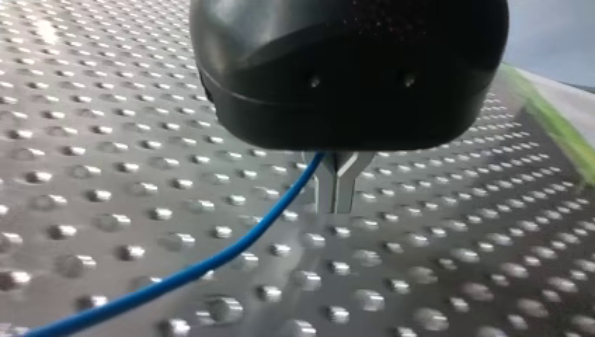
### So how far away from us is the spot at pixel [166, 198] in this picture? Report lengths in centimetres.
14.6 cm.

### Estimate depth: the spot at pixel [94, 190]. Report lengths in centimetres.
14.0 cm.

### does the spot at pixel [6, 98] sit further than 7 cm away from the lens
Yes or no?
Yes.

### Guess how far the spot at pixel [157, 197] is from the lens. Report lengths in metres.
0.145 m.

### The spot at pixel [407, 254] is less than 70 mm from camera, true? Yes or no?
No.

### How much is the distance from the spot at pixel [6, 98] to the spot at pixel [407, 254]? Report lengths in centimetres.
17.1 cm.

